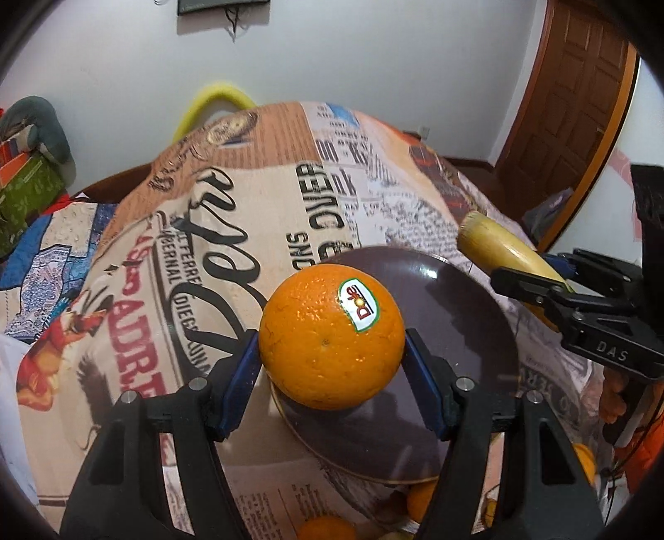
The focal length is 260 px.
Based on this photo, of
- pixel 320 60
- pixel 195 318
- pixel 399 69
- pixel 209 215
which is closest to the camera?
pixel 195 318

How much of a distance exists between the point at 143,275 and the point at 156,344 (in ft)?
0.211

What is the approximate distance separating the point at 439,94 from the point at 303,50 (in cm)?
89.6

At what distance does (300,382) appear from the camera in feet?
0.296

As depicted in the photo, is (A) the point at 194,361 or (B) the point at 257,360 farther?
(A) the point at 194,361

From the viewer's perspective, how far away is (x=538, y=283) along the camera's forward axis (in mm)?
114

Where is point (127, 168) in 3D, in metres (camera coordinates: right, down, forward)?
(-1.074, -0.520, 0.936)

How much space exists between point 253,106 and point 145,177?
2.386 ft

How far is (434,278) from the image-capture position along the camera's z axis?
21.7cm

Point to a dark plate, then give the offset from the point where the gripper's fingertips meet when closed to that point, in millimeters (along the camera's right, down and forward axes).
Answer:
(469, 316), offset (116, 6, 62)

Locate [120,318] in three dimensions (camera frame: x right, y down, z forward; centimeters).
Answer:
(-16.9, 4.0, 14.8)

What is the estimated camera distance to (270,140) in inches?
13.81

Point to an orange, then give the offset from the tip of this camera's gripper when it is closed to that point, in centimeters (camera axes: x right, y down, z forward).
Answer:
[332, 337], offset (0.0, -1.0, -4.1)

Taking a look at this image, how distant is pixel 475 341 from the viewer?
0.585 feet

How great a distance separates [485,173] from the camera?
5.940 feet

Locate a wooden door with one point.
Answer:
(581, 83)

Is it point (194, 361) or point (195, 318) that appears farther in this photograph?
point (195, 318)

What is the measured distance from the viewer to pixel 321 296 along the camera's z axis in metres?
0.095

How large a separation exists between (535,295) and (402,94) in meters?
1.522

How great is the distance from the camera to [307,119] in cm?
40.4
